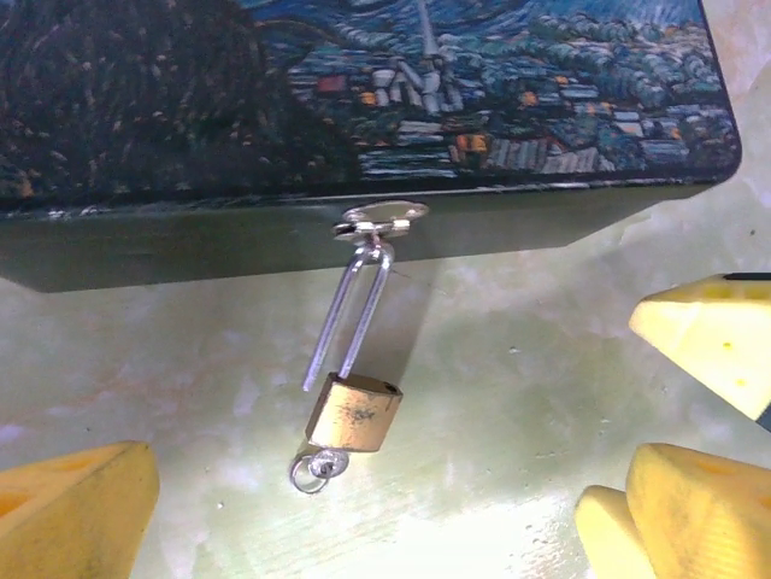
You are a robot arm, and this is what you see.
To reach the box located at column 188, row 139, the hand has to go left.
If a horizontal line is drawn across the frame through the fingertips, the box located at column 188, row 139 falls above it.
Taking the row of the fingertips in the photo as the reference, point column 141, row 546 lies below it.
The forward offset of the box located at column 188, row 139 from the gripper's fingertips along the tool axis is 4.4 cm.
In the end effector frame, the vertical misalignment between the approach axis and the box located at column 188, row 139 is 4.9 cm up.
